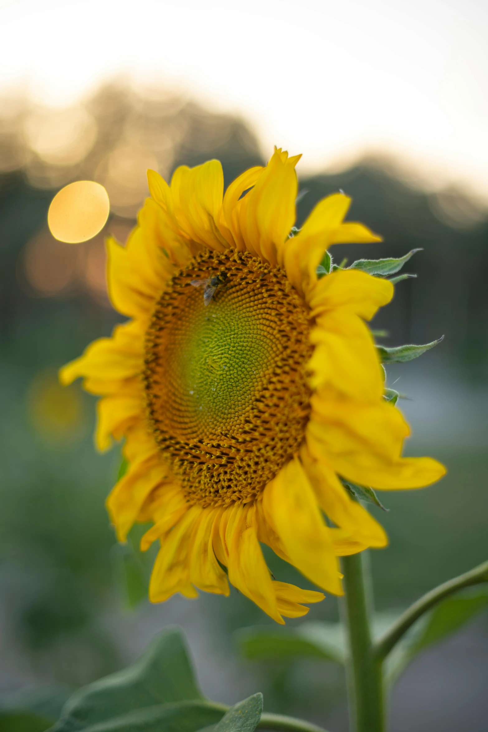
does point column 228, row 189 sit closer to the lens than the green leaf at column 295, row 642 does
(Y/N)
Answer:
Y
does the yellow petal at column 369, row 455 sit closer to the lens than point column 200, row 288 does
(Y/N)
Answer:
Y
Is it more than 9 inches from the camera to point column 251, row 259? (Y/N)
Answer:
Y
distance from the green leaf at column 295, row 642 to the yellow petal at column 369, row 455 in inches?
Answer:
Estimated: 7.5 inches.
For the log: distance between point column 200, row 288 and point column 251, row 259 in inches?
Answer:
Roughly 1.4 inches.
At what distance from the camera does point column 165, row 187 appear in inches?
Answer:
Somewhere near 15.6 inches.
